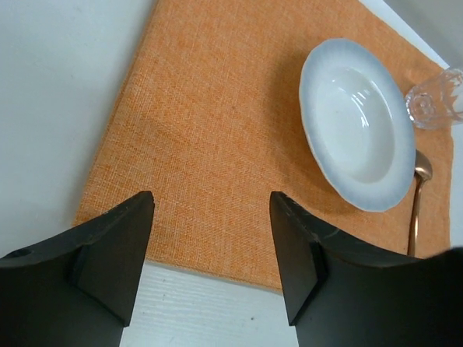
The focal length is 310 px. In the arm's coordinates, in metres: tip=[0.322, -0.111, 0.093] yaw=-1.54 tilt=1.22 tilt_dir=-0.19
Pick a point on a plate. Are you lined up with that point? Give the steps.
Plate: pixel (358, 125)
Going straight down, the gripper lands at: (164, 212)
Error right in the picture ~ 0.222 m
Error up in the picture ~ 0.110 m
Picture right, in the arm's axes = (cos(yaw), sin(yaw)) = (cos(-1.54), sin(-1.54)) = (0.031, -1.000)
Picture up, in the arm's axes = (-sin(yaw), cos(yaw)) = (1.000, 0.031)
Move = error right * picture right + error up * picture up = 0.222 * (0.031, -1.000) + 0.110 * (1.000, 0.031) = (0.117, -0.219) m
Target = tip + move = (0.322, -0.111) + (0.117, -0.219) = (0.439, -0.330) m
Distance to move = sqrt(0.117**2 + (-0.219)**2) = 0.248 m
Lined up (within 0.02 m)? 0.248 >= 0.02, so no
